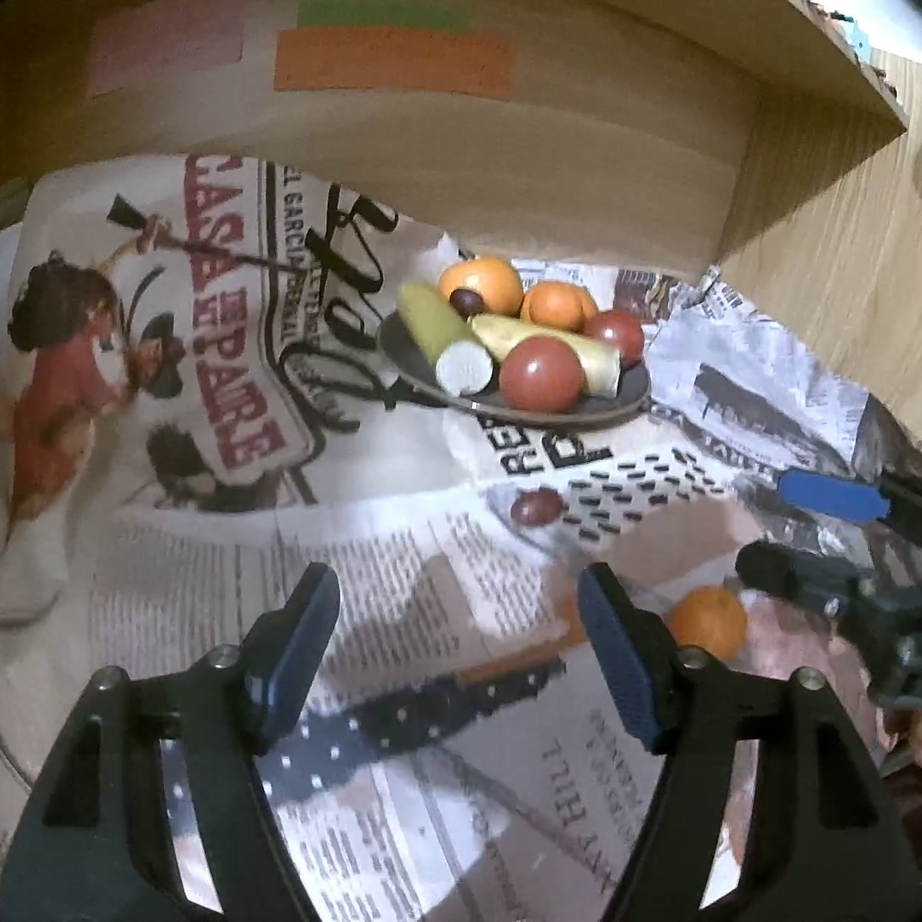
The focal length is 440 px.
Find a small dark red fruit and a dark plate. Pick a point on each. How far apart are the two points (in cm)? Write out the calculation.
Small dark red fruit: pixel (535, 508), depth ≈ 20.4 cm
Dark plate: pixel (602, 415), depth ≈ 23.8 cm
Gap across the image ≈ 6.6 cm
Depth gap = 23.8 - 20.4 = 3.4 cm
Total distance = √(gap across the image² + depth gap²) = √(6.6² + 3.4²) = 7.4 cm
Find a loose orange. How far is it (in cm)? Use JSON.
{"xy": [708, 621], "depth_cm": 14.2}
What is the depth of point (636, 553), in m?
0.197
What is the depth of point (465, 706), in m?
0.132
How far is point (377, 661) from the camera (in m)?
0.142
